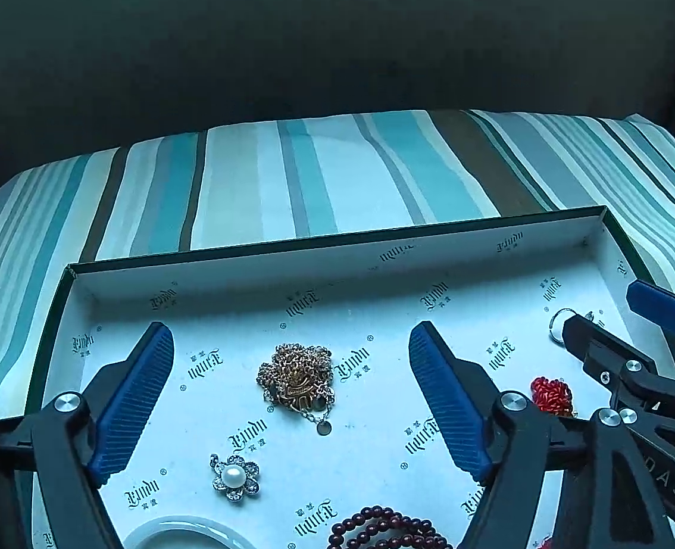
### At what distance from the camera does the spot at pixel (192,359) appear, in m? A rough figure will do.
0.17 m

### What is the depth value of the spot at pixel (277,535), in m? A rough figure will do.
0.13 m

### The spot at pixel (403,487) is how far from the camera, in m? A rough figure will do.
0.14 m

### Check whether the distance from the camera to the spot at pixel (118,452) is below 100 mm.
Yes

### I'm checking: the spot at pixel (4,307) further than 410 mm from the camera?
No

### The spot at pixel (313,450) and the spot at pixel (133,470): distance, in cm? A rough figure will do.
9 cm

